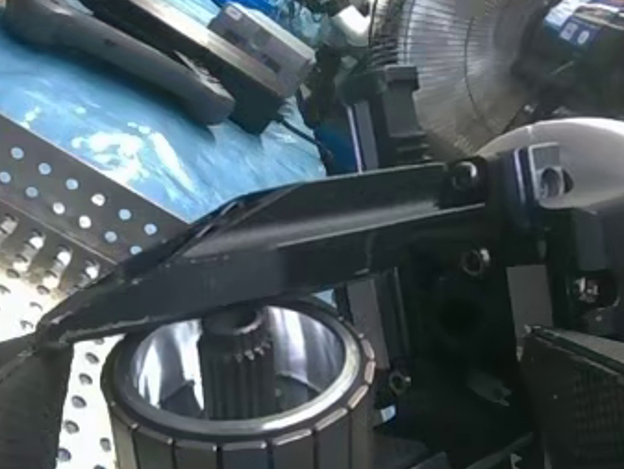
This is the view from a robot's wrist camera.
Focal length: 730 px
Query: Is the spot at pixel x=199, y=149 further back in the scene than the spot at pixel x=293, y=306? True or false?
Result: true
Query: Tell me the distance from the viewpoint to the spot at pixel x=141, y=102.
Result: 0.598 m
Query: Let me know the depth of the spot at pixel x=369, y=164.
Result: 0.160 m
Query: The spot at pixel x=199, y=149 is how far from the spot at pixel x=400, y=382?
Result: 0.476 m
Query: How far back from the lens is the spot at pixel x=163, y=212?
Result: 0.358 m
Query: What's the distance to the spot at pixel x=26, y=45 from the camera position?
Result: 0.557 m
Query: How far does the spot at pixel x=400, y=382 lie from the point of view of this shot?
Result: 0.144 m
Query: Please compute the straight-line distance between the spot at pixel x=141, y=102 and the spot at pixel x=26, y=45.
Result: 0.100 m
